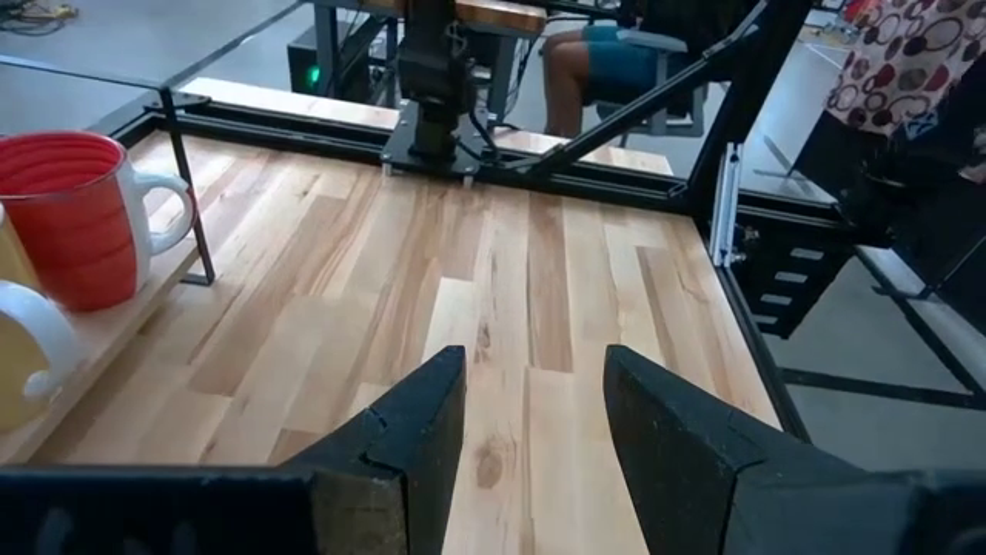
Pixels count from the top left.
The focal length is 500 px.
Where is the mug at (97, 244) left-right relative to the gripper fingers, and how far? Answer: 269 millimeters left
how far in front of the tool tip is the white handle at (28, 309), along the approach Answer: about 115 millimeters
distance left right from fingers to the white handle at (28, 309)? Answer: 229 millimeters left
